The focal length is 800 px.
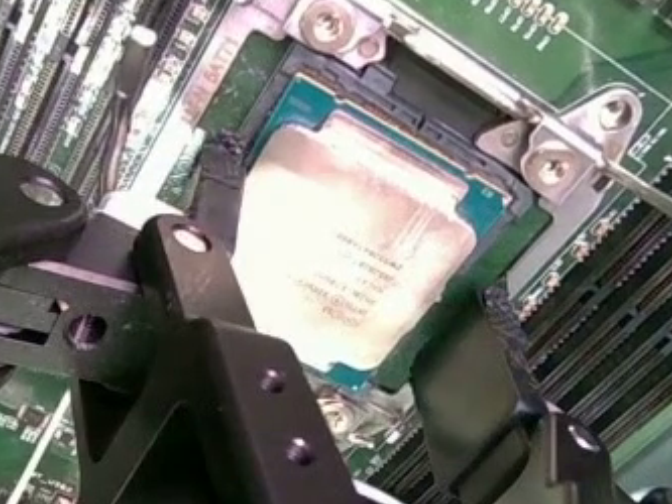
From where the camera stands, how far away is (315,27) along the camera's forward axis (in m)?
0.133

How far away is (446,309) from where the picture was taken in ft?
0.536

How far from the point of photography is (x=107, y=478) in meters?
0.097

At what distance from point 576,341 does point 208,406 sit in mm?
107

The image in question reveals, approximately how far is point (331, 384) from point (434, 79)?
0.219 ft

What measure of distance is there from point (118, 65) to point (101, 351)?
56mm

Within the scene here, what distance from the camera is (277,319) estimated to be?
6.20 inches

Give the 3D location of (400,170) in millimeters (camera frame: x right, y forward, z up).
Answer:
(11, 143, 14)

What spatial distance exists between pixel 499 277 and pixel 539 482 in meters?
0.060

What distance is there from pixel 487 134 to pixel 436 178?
0.038 feet

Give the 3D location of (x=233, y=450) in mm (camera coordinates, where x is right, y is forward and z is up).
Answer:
(-10, 74, -19)

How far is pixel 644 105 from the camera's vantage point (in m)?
0.144

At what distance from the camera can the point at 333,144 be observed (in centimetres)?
14.0

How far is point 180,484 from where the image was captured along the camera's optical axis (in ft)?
0.251

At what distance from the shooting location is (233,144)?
5.59 inches

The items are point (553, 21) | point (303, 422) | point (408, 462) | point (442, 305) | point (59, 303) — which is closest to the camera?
point (303, 422)

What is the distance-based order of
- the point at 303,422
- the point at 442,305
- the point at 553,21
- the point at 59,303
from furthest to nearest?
the point at 442,305 → the point at 553,21 → the point at 59,303 → the point at 303,422

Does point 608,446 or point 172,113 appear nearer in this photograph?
point 172,113

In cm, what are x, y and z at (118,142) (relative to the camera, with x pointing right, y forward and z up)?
(-4.0, 14.5, 2.0)

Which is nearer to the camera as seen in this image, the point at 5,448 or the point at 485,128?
the point at 485,128

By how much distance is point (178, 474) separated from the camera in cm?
8.2

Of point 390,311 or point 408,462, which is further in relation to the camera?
point 408,462

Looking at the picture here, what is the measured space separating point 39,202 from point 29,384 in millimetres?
90
